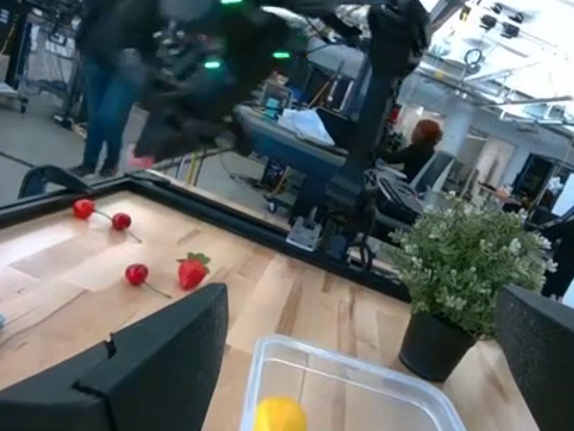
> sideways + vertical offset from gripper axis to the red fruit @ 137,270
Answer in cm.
left by 21.5 cm, down by 16.2 cm
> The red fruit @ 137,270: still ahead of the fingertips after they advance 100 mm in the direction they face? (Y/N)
Y
